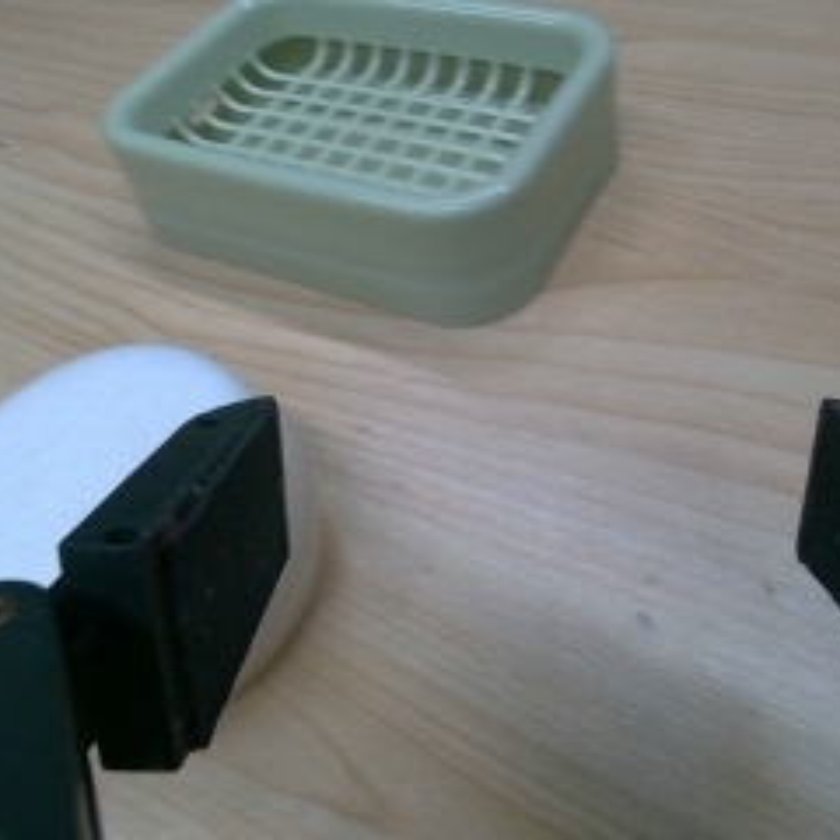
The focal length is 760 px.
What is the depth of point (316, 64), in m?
0.23
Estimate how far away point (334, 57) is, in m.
0.23
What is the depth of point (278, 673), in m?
0.14
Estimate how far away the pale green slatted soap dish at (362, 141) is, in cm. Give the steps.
Physical size ~ 12.6 cm
Edge pixels: (112, 150), (609, 170)
Size in pixels = sqrt((609 - 112)**2 + (170 - 150)**2) = 497 px
Distance = focal length * physical size / size in pixels = 760 * 12.6 / 497 = 19.3 cm
